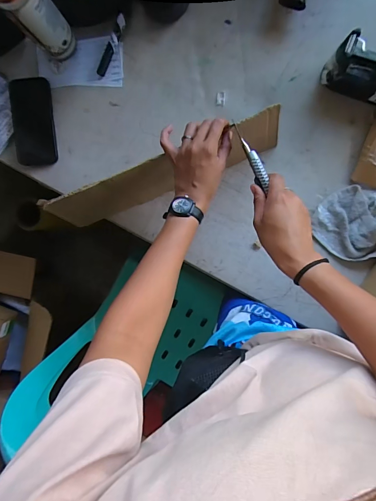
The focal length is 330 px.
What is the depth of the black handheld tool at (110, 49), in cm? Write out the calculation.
Edge pixels: (123, 15), (100, 77)
Physical size across the line of sight ≈ 13.3 cm
Size in the image = √((123 − 100)² + (77 − 15)²) = 66 px
Distance from the camera = focal length × physical size / size in the image = 330 × 13.3 / 66 = 66.5 cm
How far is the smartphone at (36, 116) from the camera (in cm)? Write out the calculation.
Edge pixels: (28, 77), (38, 167)
Physical size across the line of sight ≈ 18.5 cm
Size in the image = √((38 − 28)² + (167 − 77)²) = 91 px
Distance from the camera = focal length × physical size / size in the image = 330 × 18.5 / 91 = 67.1 cm
